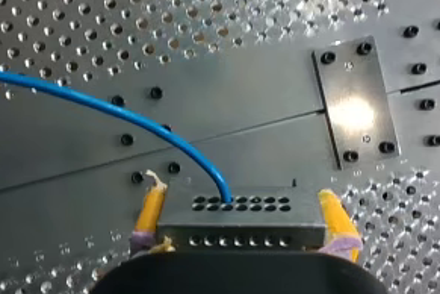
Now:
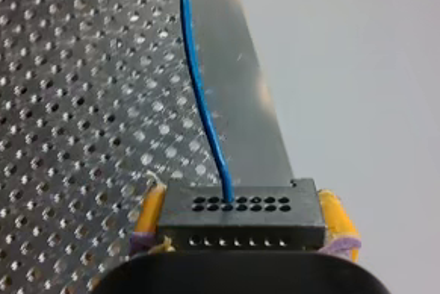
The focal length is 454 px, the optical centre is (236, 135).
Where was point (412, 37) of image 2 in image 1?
out of view
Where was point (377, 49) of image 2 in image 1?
out of view
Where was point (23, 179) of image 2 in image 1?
out of view
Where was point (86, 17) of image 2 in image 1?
out of view
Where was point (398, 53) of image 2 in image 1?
out of view
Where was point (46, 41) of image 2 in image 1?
out of view
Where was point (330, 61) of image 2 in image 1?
out of view
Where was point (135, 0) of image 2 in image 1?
out of view
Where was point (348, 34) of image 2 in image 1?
out of view
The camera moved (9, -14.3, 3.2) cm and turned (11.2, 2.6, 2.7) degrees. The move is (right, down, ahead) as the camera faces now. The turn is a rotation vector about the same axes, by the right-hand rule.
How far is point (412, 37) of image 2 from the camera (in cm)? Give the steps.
In image 1: out of view, so can't triangulate
Depth by eye ≈ 42.0 cm
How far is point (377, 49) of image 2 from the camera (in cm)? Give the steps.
In image 1: out of view, so can't triangulate
Depth by eye ≈ 41.2 cm
